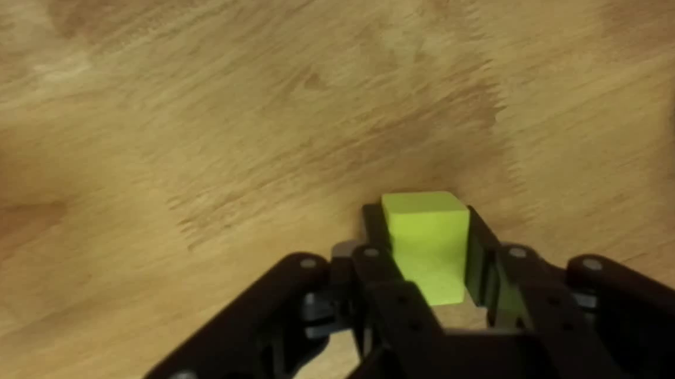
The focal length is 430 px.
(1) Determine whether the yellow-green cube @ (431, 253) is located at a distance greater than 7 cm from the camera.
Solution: Yes.
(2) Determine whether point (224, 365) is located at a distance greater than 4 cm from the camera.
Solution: Yes.
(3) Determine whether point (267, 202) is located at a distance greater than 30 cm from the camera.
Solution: No.
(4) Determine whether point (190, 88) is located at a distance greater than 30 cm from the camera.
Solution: No.
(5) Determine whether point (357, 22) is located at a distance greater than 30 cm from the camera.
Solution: No.
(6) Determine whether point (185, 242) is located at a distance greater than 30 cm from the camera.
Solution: No.
